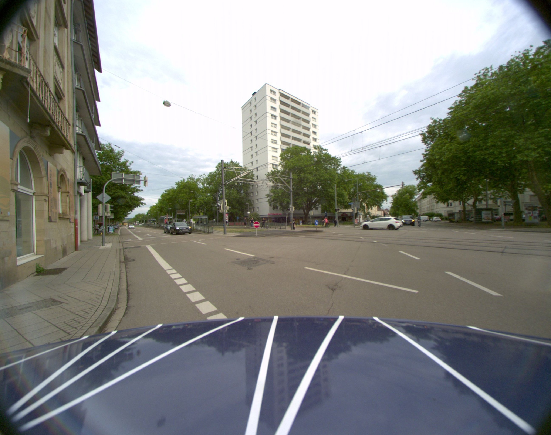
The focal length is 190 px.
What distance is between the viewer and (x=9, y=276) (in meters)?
4.68

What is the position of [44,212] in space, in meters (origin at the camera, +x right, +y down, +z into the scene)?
(-8.32, -0.27, 6.94)

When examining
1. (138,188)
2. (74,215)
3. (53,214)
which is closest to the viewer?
(53,214)

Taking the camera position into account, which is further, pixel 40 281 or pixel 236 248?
pixel 236 248

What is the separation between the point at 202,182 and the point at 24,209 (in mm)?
73418

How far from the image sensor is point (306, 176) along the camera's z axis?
44.3 m

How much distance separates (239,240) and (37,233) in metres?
10.2

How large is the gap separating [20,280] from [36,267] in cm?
123

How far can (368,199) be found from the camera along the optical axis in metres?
71.6

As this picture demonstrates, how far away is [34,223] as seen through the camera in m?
6.59

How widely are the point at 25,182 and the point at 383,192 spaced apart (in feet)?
229

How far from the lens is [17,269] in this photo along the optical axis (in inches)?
204

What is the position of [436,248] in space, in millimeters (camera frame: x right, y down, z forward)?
(7477, 1344, 9016)

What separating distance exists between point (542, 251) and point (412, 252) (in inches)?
182

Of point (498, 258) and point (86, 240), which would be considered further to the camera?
point (86, 240)

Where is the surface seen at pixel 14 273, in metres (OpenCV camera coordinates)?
(-6.67, 1.36, 4.93)

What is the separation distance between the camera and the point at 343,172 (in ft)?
162

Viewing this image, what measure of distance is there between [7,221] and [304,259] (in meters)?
8.52

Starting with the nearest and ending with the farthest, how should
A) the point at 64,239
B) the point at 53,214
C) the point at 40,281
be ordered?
the point at 40,281 < the point at 53,214 < the point at 64,239

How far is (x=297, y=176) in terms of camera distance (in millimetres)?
42756

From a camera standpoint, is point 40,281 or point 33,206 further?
point 33,206

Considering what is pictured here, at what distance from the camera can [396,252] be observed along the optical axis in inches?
336

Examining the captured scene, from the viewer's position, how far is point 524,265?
5835 millimetres
